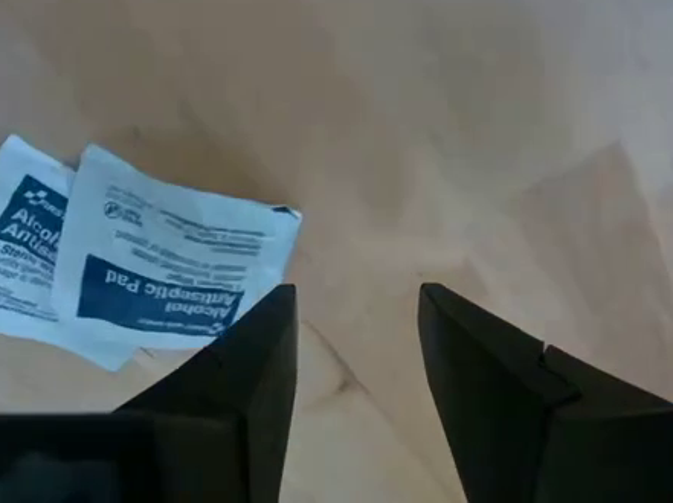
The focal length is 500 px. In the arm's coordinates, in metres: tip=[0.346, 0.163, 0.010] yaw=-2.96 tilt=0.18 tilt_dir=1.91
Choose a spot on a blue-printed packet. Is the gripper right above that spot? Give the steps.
Blue-printed packet: pixel (174, 250)
Where the gripper would land: (362, 252)
Error right in the picture ≈ -0.047 m
Error up in the picture ≈ 0.005 m
Picture right, in the arm's axes = (cos(yaw), sin(yaw)) = (cos(-2.96), sin(-2.96)) = (-0.984, -0.181)
Picture up, in the arm's axes = (-sin(yaw), cos(yaw)) = (0.181, -0.984)
Move = error right * picture right + error up * picture up = -0.047 * (-0.984, -0.181) + 0.005 * (0.181, -0.984) = (0.047, 0.004) m
Goal = tip + move = (0.346, 0.163) + (0.047, 0.004) = (0.393, 0.167) m
Length of the move = sqrt(0.047^2 + 0.004^2) = 0.047 m
Lined up (within 0.02 m)? 0.047 >= 0.02, so no
